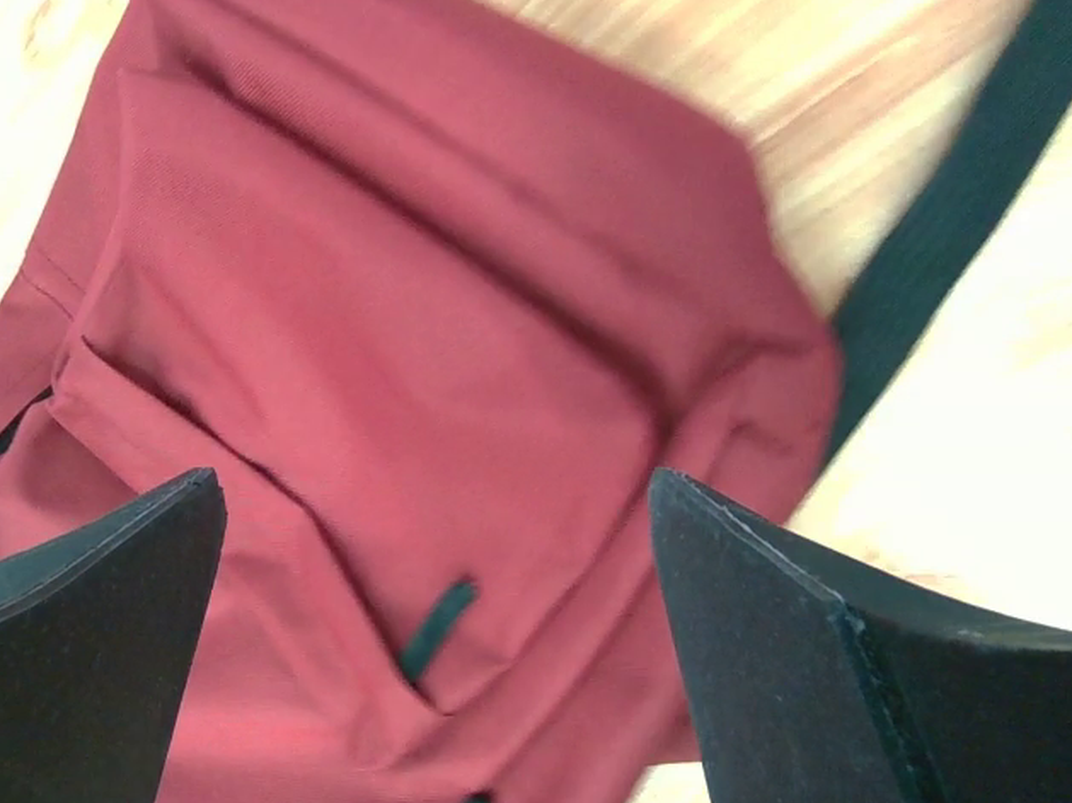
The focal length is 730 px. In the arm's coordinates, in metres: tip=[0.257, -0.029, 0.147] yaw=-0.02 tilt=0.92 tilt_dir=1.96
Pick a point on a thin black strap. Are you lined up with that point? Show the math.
Thin black strap: at (938, 237)
Going straight down, the gripper lands at: (574, 431)
Gap right in the image ≈ 0.104 m
Gap up in the image ≈ 0.060 m
Image right, in the arm's axes = (cos(yaw), sin(yaw)) = (cos(-0.02), sin(-0.02)) = (1.000, -0.020)
Image up, in the arm's axes = (-sin(yaw), cos(yaw)) = (0.020, 1.000)
Move = gap right * image right + gap up * image up = 0.104 * (1.000, -0.020) + 0.060 * (0.020, 1.000) = (0.105, 0.058) m
Target = tip + move = (0.257, -0.029) + (0.105, 0.058) = (0.362, 0.029) m
Distance to move = sqrt(0.105^2 + 0.058^2) = 0.120 m
Lined up (within 0.02 m)? 0.120 >= 0.02, so no
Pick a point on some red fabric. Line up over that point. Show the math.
Red fabric: at (404, 292)
Going straight down, the gripper lands at: (574, 431)
Gap right in the image ≈ -0.059 m
Gap up in the image ≈ 0.048 m
Image right, in the arm's axes = (cos(yaw), sin(yaw)) = (cos(-0.02), sin(-0.02)) = (1.000, -0.020)
Image up, in the arm's axes = (-sin(yaw), cos(yaw)) = (0.020, 1.000)
Move = gap right * image right + gap up * image up = -0.059 * (1.000, -0.020) + 0.048 * (0.020, 1.000) = (-0.058, 0.049) m
Target = tip + move = (0.257, -0.029) + (-0.058, 0.049) = (0.199, 0.020) m
Distance to move = sqrt((-0.058)^2 + 0.049^2) = 0.076 m
Lined up to begin with (within 0.02 m)? 0.076 >= 0.02, so no
